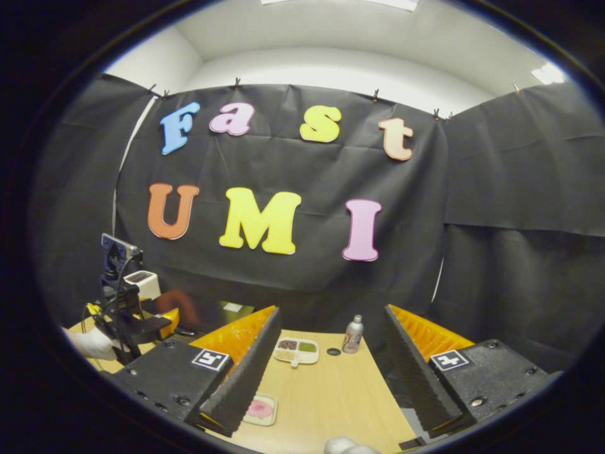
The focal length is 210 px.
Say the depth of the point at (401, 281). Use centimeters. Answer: 78.5 centimeters.
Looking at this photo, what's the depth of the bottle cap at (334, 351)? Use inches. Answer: 23.5 inches.
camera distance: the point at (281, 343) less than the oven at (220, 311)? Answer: No.
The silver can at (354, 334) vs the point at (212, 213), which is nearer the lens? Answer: The silver can at (354, 334).
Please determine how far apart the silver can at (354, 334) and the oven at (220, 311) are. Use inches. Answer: 17.8 inches.
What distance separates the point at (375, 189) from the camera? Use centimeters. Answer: 81.7 centimeters.
